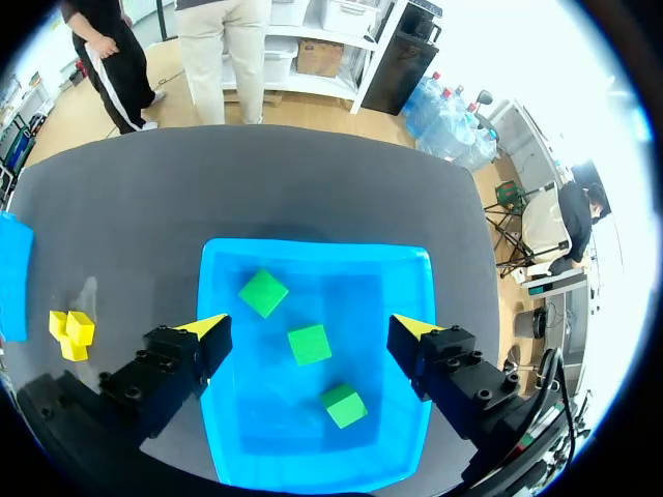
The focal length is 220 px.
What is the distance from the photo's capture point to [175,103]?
1.067 meters

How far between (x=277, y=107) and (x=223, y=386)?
1.420 metres

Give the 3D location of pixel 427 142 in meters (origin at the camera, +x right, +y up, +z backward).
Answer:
(0.701, 0.643, -1.182)

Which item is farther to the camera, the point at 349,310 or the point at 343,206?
the point at 343,206

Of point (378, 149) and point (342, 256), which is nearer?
point (342, 256)

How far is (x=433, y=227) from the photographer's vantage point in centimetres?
25.6

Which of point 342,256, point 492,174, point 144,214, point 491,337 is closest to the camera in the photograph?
point 342,256

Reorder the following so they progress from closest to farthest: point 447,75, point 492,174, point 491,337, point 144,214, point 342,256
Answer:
point 342,256 → point 144,214 → point 491,337 → point 447,75 → point 492,174

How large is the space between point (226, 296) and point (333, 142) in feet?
0.724

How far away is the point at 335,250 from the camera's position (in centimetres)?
14.5

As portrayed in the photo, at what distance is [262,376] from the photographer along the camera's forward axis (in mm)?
169

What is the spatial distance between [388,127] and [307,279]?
4.696ft

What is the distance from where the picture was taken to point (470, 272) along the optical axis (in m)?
0.251

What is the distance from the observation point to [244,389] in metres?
0.161

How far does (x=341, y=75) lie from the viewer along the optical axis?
3.843 ft

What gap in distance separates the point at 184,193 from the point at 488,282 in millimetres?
426

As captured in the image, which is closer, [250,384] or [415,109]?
[250,384]

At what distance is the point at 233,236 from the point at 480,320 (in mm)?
336

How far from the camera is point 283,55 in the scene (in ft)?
2.816

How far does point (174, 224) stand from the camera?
0.198m

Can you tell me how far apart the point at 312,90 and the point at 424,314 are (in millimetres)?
1363

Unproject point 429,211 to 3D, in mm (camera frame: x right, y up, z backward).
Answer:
(146, 40, -262)

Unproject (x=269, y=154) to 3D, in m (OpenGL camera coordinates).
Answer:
(-0.057, 0.103, -0.241)
